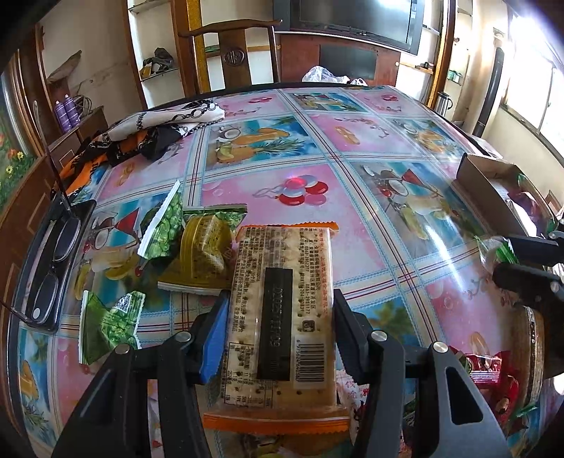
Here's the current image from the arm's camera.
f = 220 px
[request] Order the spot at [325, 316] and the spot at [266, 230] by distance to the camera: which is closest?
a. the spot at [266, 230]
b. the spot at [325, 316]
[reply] b
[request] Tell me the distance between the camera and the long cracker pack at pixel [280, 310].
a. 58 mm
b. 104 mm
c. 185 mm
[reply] b
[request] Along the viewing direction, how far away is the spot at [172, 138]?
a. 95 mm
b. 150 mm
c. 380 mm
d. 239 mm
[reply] d
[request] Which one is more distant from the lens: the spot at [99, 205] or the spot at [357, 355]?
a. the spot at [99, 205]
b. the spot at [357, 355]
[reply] a
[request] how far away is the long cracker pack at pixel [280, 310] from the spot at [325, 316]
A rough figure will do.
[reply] 23 mm.
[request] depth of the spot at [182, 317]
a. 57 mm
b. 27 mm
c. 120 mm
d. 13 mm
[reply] c
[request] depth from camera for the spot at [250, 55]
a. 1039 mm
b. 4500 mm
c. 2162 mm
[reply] a
